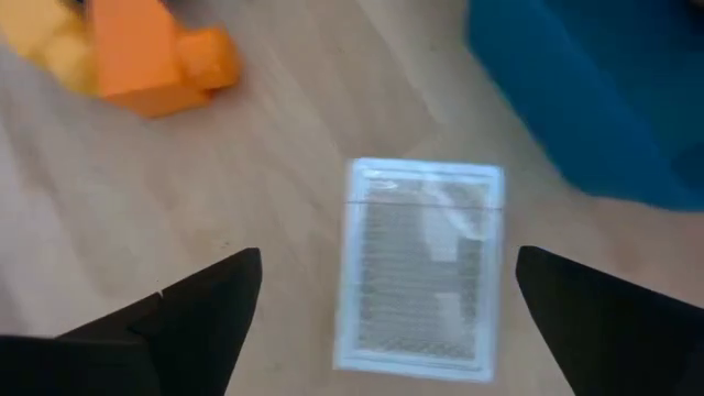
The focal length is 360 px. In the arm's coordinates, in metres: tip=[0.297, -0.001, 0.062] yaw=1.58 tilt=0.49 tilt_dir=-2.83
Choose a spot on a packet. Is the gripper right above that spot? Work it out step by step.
Packet: pixel (419, 264)
Spot straight below the gripper: (395, 252)
Error right in the image ≈ 0.011 m
Error up in the image ≈ -0.005 m
Image right, in the arm's axes = (cos(yaw), sin(yaw)) = (cos(1.58), sin(1.58)) = (-0.009, 1.000)
Image up, in the arm's axes = (-sin(yaw), cos(yaw)) = (-1.000, -0.009)
Move = error right · image right + error up · image up = 0.011 · (-0.009, 1.000) + (-0.005) · (-1.000, -0.009) = (0.005, 0.011) m
Goal = tip + move = (0.297, -0.001) + (0.005, 0.011) = (0.302, 0.010) m
Distance to move = √(0.005² + 0.011²) = 0.012 m
Lined up (within 0.02 m)? 0.012 < 0.02, so yes
